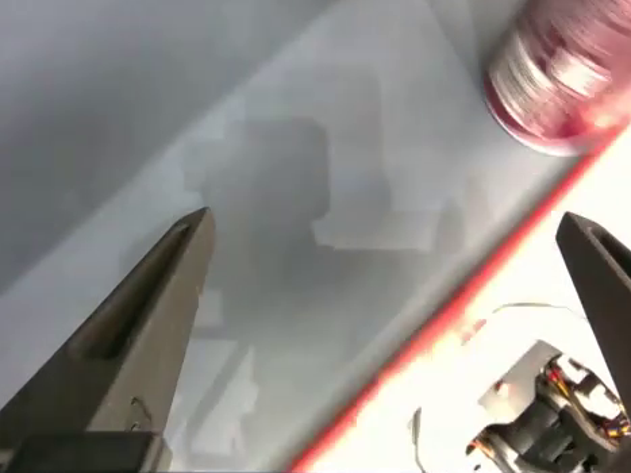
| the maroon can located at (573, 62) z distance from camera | 152 millimeters |
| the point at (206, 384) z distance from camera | 195 millimeters |
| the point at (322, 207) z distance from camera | 206 millimeters |
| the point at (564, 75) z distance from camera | 159 millimeters |
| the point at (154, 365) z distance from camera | 90 millimeters |
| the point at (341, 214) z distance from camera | 204 millimeters |
